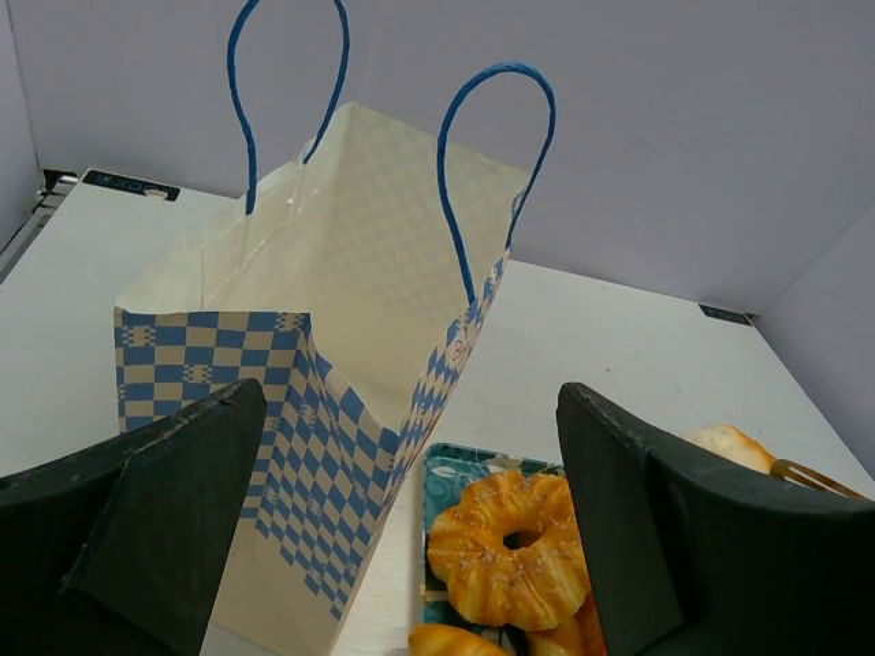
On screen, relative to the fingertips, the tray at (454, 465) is lower.
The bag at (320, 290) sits 15 in from the gripper's fingertips.
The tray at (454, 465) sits 16 in from the gripper's fingertips.
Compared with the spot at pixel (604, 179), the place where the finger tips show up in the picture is lower.
